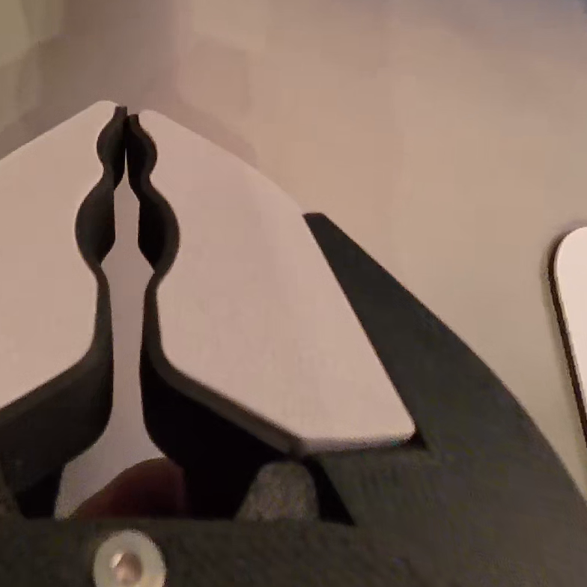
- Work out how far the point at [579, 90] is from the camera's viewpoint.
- 31.6 centimeters.
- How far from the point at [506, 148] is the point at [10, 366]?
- 25.5 centimeters.
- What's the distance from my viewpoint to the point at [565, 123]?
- 30.4 centimeters.
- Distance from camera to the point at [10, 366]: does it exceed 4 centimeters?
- Yes.
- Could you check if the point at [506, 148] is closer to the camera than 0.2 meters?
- No.
